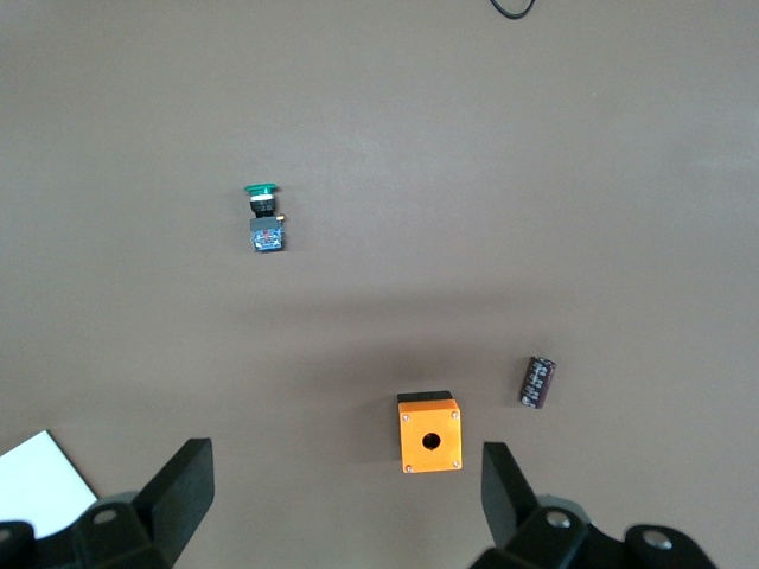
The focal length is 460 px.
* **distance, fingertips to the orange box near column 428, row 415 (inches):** 16.1
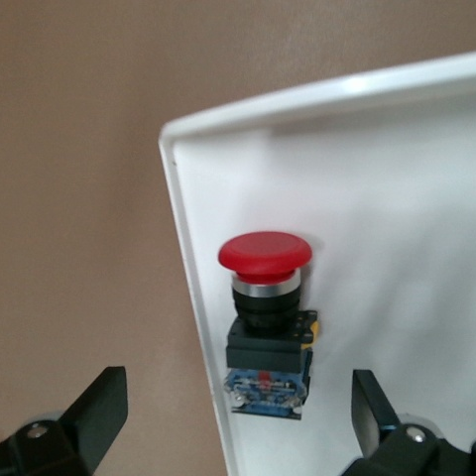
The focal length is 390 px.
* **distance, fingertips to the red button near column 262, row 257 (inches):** 2.1
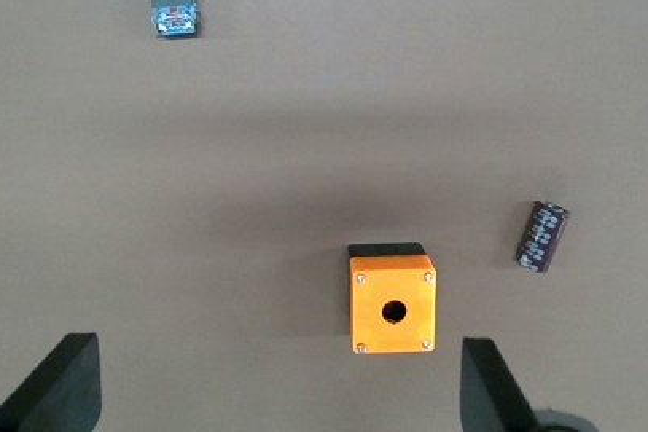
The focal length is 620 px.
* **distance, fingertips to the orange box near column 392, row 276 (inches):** 15.2
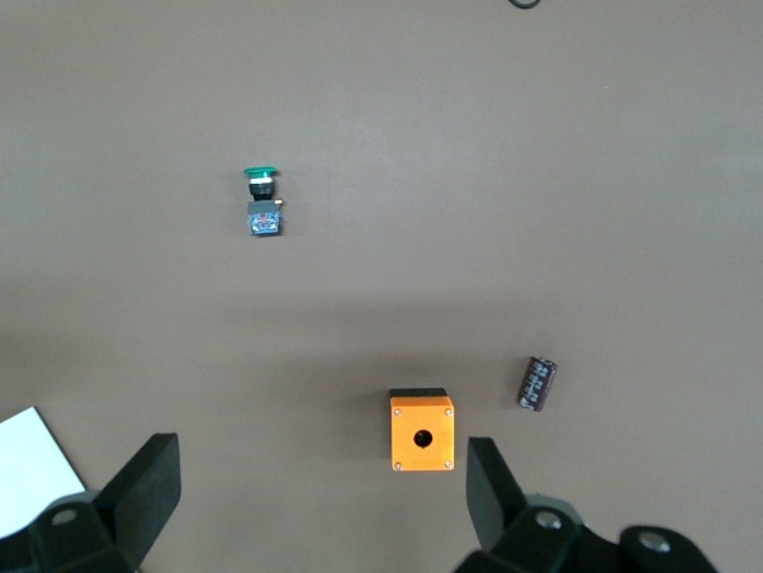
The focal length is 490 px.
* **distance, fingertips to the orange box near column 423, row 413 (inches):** 17.0
